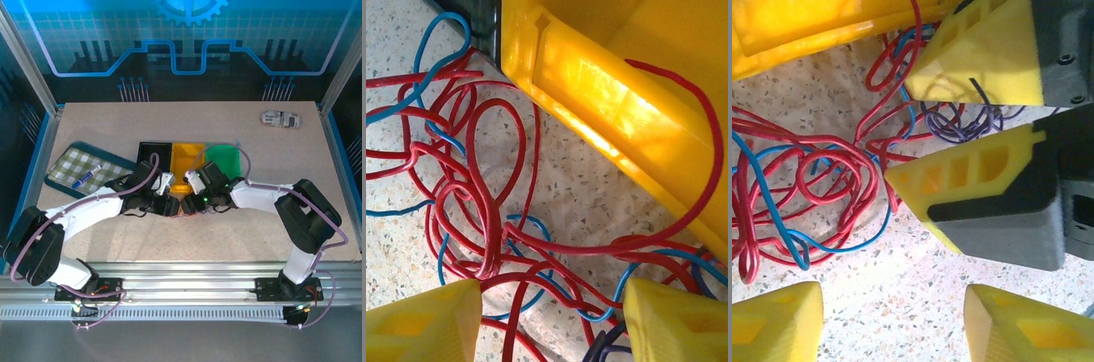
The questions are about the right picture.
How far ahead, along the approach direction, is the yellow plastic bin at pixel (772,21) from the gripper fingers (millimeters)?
The yellow plastic bin at pixel (772,21): 51 millimeters.
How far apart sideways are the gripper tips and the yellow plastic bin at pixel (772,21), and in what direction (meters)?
My estimate is 0.041 meters left.
